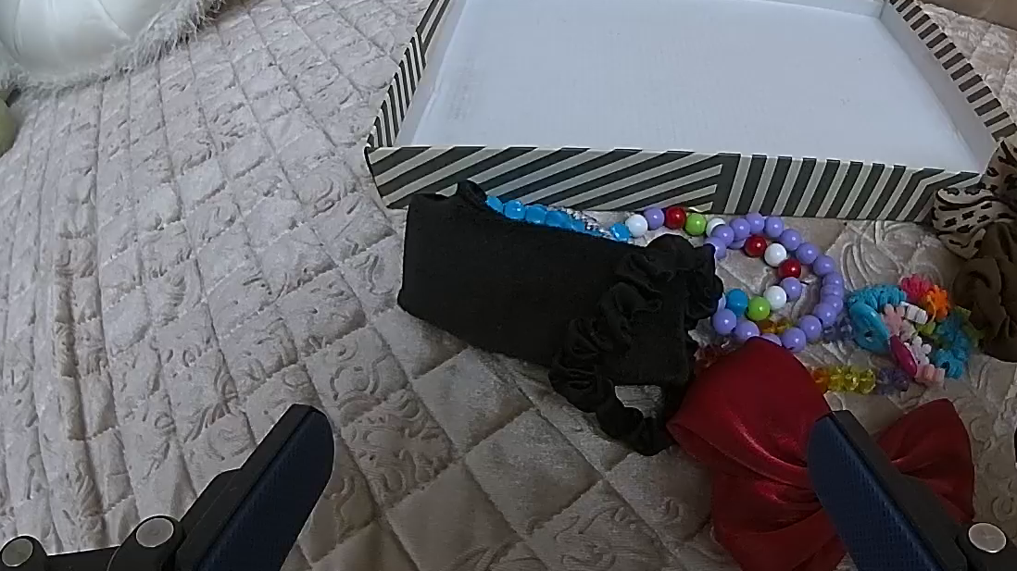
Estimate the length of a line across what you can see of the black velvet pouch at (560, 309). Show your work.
Actual size: about 10.4 cm
Edge pixels: (404, 256), (694, 355)
Size in pixels = sqrt((694 - 404)^2 + (355 - 256)^2) = 306 px
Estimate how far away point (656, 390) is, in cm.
18.4
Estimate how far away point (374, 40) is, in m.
0.359
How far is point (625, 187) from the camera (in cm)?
23.3
